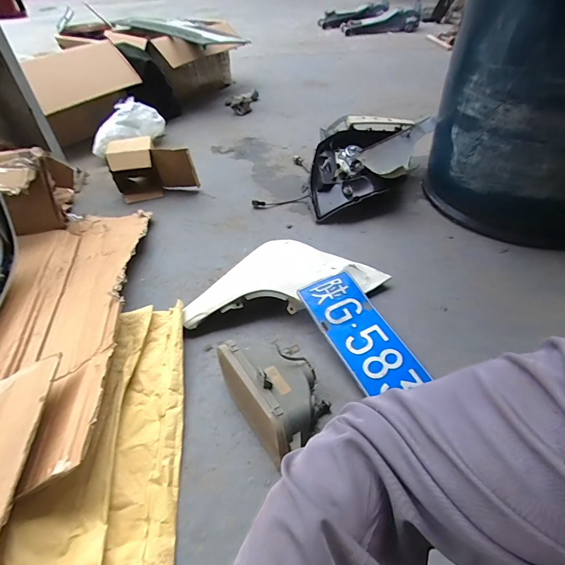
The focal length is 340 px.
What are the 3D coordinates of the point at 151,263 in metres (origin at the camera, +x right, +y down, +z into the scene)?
(-0.358, -0.051, 0.941)

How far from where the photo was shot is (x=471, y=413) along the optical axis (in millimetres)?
207

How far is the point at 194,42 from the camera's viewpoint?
1.687 meters

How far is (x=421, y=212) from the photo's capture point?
3.539 ft

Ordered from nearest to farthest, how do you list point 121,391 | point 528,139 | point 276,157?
point 121,391
point 528,139
point 276,157

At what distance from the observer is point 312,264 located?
2.744 feet

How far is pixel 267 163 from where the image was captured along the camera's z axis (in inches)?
52.93

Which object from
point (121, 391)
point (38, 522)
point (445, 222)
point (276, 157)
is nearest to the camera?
point (38, 522)

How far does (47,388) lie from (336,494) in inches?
21.84

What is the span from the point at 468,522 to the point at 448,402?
0.212 ft

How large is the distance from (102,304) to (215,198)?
0.579 m

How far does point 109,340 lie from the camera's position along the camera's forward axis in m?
0.665

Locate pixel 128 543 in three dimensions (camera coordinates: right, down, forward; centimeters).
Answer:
(-22.3, 37.8, 49.7)

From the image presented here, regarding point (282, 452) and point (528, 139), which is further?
point (528, 139)

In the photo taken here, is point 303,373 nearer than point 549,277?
Yes

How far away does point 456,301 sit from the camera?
807 millimetres

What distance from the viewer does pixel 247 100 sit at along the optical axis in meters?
1.795

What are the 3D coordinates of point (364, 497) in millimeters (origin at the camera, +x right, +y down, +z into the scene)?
(52, 137, 219)

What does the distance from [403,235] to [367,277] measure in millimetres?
241

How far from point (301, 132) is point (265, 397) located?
1265mm

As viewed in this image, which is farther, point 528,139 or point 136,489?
point 528,139

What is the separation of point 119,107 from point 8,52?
16.49 inches

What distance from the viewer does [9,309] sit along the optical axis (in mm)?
818
